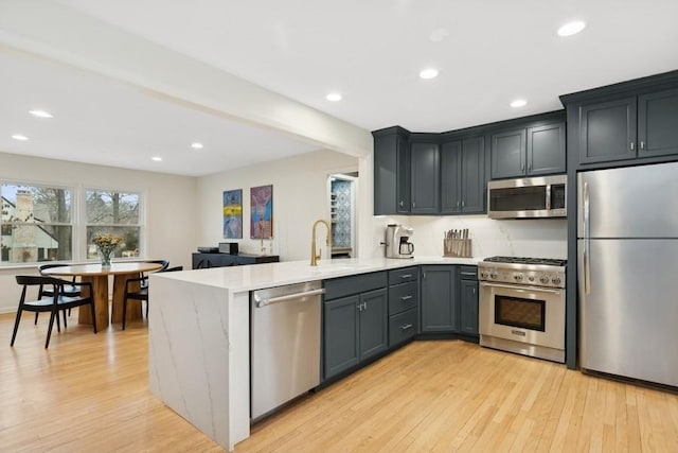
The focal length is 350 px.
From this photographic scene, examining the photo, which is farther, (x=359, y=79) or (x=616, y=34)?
(x=359, y=79)

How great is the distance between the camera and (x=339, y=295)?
2828mm

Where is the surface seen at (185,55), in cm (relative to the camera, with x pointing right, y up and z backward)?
(-106, 119, -245)

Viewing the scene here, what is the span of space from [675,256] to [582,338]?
3.15ft

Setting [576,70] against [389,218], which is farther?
[389,218]

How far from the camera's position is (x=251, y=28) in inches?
84.6

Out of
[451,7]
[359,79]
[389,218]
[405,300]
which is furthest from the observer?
[389,218]

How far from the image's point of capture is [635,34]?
7.20ft

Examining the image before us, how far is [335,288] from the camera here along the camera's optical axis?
278 cm

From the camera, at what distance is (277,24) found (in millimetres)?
2117

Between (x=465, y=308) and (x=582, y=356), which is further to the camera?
(x=465, y=308)

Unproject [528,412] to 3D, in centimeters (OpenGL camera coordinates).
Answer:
(129, -127, -241)

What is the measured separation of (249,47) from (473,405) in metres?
2.91

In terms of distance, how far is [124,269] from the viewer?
4.57 m

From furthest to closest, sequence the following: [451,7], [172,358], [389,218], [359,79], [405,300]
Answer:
[389,218] → [405,300] → [359,79] → [172,358] → [451,7]

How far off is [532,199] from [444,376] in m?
1.99

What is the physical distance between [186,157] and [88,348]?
3240mm

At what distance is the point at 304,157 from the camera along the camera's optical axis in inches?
225

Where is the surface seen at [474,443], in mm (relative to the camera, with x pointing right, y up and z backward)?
(786, -1264, -2053)

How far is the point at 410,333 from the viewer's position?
3.77 meters

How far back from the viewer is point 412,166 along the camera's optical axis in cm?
439

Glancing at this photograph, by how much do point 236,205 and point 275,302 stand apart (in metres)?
4.97

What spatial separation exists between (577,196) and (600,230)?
0.34 meters
